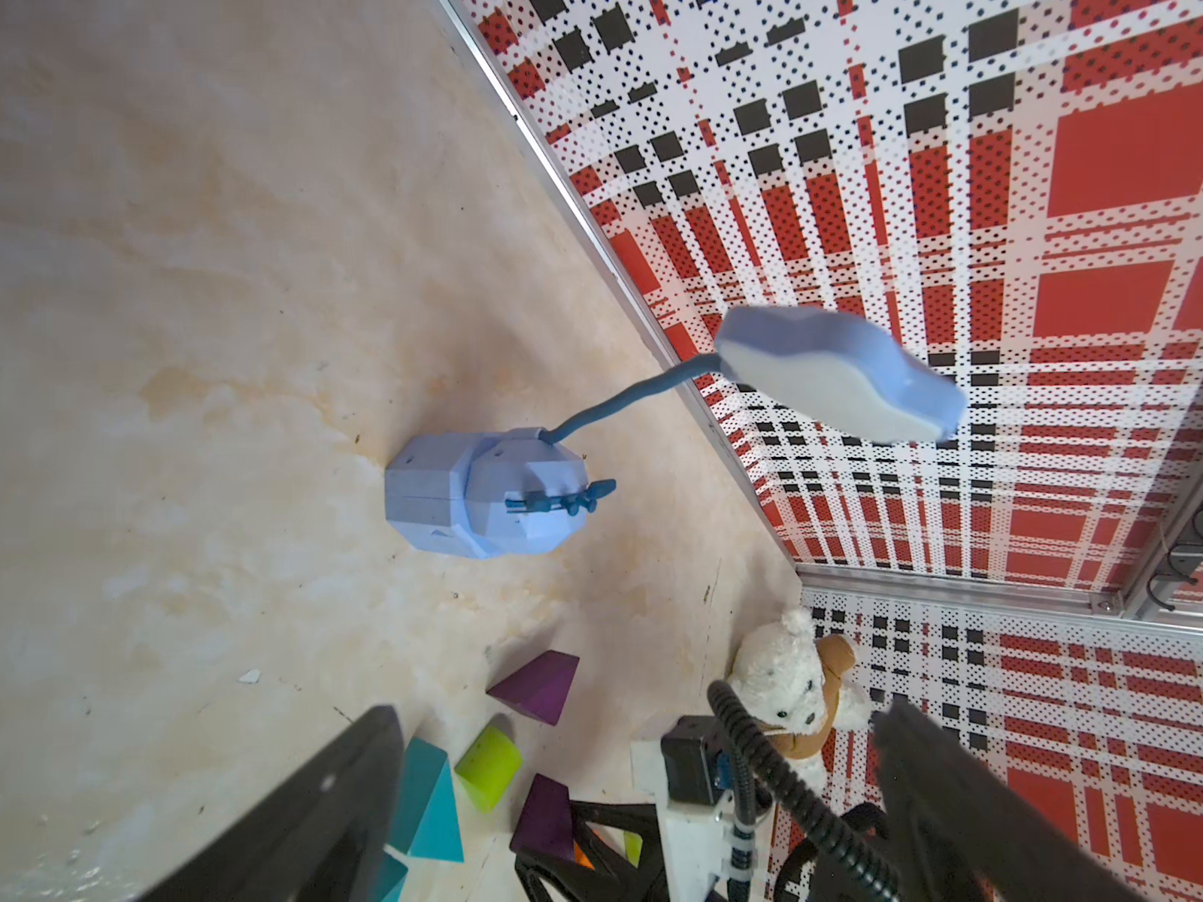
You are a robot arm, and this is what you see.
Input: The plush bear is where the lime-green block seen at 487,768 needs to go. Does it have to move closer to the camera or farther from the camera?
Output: Farther.
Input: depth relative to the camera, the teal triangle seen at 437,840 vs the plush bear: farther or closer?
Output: Closer.
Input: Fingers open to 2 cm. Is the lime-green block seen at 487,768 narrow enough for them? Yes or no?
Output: No.
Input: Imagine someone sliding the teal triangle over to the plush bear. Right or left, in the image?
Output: Right.
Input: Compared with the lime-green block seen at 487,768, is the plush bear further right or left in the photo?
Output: Right.
